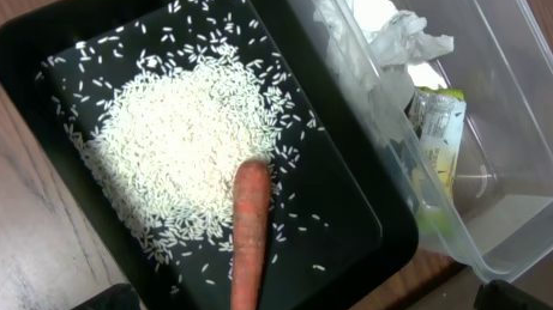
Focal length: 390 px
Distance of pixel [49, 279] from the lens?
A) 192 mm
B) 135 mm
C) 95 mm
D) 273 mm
D) 273 mm
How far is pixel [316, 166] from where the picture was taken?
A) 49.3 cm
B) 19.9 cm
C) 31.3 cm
C) 31.3 cm
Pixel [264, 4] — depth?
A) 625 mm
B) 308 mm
B) 308 mm
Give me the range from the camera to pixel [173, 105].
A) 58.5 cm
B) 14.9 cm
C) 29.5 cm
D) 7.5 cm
C) 29.5 cm
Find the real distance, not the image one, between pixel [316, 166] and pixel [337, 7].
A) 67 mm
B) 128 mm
B) 128 mm
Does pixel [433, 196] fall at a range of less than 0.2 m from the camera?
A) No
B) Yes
A) No
